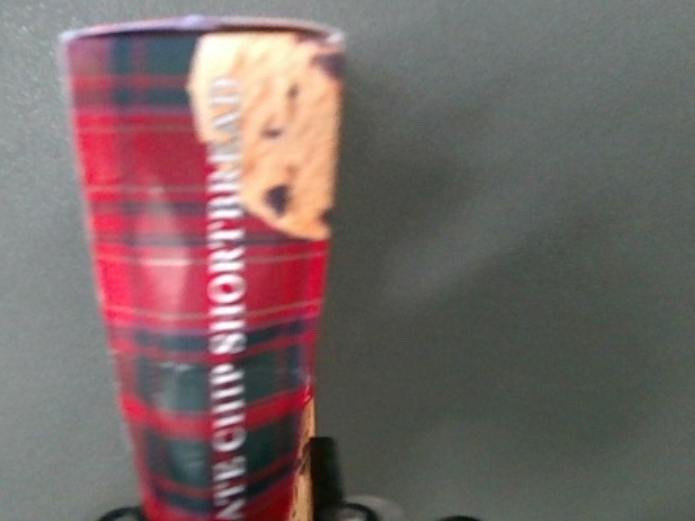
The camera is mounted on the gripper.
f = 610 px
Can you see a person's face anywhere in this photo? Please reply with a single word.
No
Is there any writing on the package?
Yes, there is white lettering running along its length.
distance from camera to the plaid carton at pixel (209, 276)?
The depth is 9.3 centimeters.
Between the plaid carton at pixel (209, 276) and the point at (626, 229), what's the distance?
Approximately 13.8 centimeters.
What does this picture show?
A slightly blurry red and dark plaid package of chip shortbread stands out against a plain grey surface, with some dark gripper parts at the bottom edge.
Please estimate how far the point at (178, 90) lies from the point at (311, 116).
Somewhere around 2.0 centimeters.
